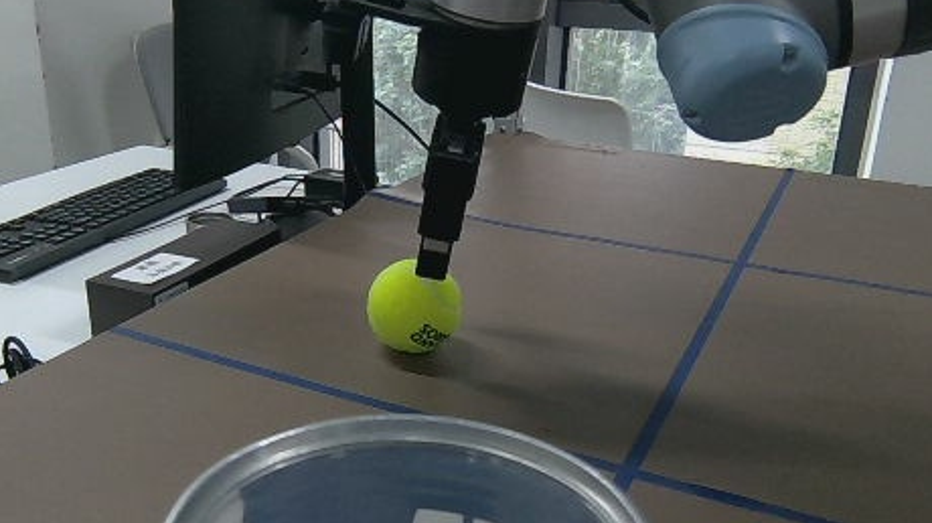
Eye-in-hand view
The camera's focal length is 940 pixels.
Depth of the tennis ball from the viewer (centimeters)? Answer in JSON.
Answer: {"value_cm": 66.2}
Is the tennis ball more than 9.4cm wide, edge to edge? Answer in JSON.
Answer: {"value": false}
